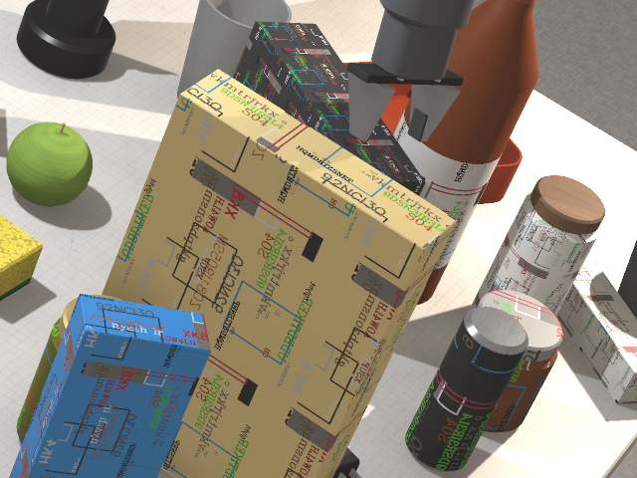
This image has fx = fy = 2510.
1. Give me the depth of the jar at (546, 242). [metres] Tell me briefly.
2.07 m.
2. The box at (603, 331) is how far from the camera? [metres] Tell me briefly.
About 2.15 m.
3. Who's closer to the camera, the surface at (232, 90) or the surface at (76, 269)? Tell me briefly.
Should be the surface at (232, 90).
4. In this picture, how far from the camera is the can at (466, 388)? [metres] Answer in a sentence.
That's 1.92 m.
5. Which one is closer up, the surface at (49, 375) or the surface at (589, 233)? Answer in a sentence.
It's the surface at (49, 375).
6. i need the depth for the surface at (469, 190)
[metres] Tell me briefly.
About 2.07 m from the camera.
